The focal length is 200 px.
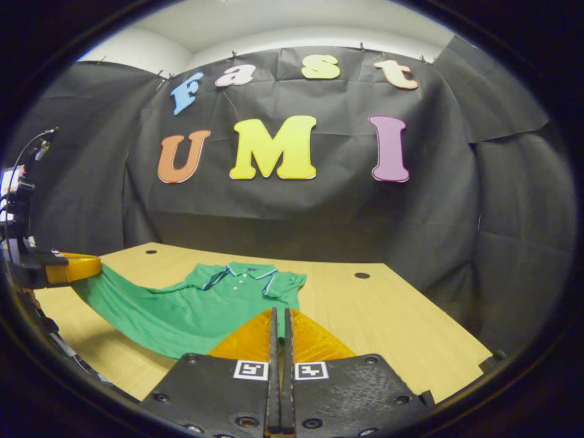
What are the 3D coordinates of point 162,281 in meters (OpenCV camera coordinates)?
(-0.374, 0.206, 0.448)

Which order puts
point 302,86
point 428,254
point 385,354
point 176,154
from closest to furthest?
point 385,354 < point 428,254 < point 302,86 < point 176,154

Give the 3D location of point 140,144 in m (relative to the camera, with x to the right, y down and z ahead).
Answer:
(-0.883, -0.512, 0.808)

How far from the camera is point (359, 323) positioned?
1.113 feet

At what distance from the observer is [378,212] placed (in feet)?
2.247

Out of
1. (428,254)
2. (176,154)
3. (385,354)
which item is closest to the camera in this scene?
(385,354)

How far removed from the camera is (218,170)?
2.555 ft

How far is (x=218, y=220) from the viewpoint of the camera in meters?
0.772

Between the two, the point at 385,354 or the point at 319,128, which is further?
the point at 319,128

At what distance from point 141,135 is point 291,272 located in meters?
1.210

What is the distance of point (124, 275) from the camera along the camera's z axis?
0.416 meters

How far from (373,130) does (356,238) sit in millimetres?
496

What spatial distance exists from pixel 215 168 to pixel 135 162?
56.6cm

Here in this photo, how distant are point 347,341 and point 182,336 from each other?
11.81 inches

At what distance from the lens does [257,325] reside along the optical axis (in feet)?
0.352

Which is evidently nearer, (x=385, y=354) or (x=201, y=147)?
(x=385, y=354)

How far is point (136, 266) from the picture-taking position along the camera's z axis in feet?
1.671

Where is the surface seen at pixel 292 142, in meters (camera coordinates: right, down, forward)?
(0.003, -0.349, 0.731)

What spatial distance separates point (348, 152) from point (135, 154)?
3.724ft

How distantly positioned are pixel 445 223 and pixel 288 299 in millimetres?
691

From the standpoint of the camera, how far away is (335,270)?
0.671 metres

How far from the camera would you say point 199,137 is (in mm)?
810
